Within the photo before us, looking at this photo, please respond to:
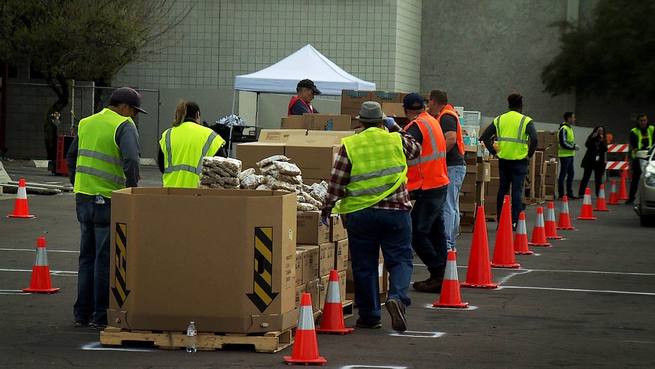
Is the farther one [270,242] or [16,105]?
[16,105]

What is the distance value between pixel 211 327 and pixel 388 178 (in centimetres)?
260

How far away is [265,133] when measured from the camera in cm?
2030

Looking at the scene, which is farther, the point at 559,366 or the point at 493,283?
the point at 493,283

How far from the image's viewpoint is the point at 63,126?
60000mm

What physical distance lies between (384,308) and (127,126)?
365 cm

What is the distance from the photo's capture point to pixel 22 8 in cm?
5141

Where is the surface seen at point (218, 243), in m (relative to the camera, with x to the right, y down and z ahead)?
(-0.78, 0.42, 13.34)

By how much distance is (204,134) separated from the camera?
1723cm

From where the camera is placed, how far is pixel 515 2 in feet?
221

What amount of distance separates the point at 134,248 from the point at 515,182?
16340mm

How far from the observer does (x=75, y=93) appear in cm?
6037

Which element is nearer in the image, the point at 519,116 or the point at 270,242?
the point at 270,242

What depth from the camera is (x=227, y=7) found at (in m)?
61.3

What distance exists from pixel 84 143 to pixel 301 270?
2.20 metres

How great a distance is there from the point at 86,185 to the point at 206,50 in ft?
153

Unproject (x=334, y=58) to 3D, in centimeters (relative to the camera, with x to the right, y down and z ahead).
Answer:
(24, -406, 6069)

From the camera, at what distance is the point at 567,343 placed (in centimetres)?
1470

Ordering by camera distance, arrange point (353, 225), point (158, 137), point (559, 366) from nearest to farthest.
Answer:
point (559, 366) → point (353, 225) → point (158, 137)

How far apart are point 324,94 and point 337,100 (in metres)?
18.9

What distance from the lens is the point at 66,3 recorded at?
52156 mm

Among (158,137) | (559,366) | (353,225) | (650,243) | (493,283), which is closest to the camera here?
(559,366)

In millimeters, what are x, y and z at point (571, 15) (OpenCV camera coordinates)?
(8633, -5954, 66437)
